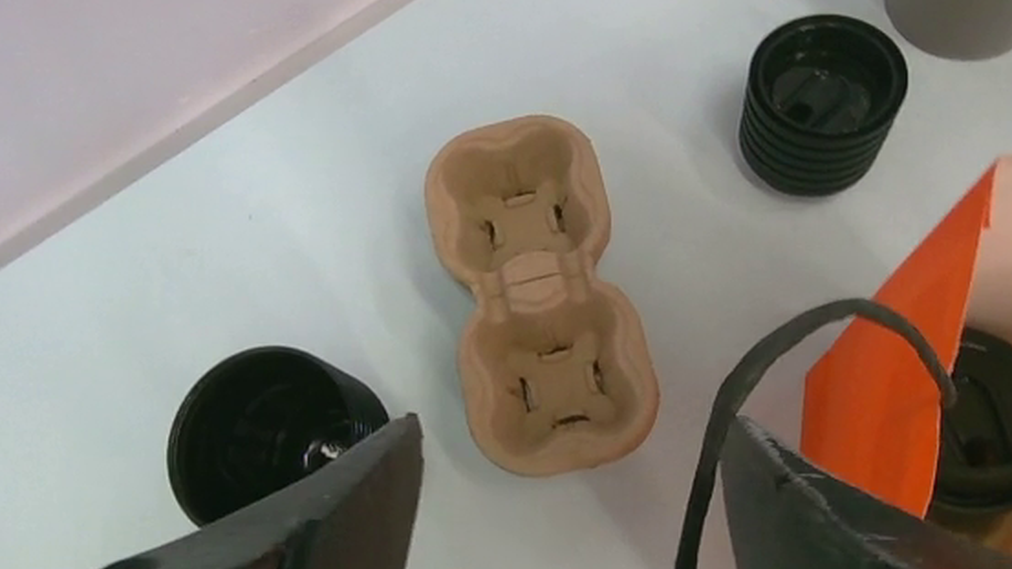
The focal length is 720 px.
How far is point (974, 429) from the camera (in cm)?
30.5
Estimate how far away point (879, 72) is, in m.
0.42
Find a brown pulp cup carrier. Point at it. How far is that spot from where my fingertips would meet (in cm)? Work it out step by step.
Where the fingertips would meet: at (568, 431), depth ~ 14.9 cm
Brown pulp cup carrier: at (557, 366), depth ~ 43.5 cm
Ahead = object depth - fingertip depth = 43.5 - 14.9 = 28.6 cm
Right of the fingertips ~ -1.0 cm
Down from the fingertips ~ -0.5 cm
Straight-line distance = sqrt(ahead**2 + right**2 + down**2) = sqrt(28.6**2 + (-1.0)**2 + (-0.5)**2) = 28.6 cm
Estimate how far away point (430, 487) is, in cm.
44.4
